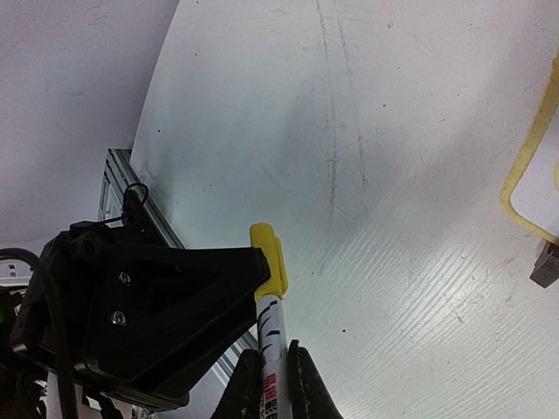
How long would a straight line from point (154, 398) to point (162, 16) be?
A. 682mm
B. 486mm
B
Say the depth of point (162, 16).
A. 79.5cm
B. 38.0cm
B
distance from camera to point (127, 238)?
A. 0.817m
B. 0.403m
B
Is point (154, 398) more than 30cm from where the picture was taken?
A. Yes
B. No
B
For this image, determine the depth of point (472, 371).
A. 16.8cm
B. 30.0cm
A
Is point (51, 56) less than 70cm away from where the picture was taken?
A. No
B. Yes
B
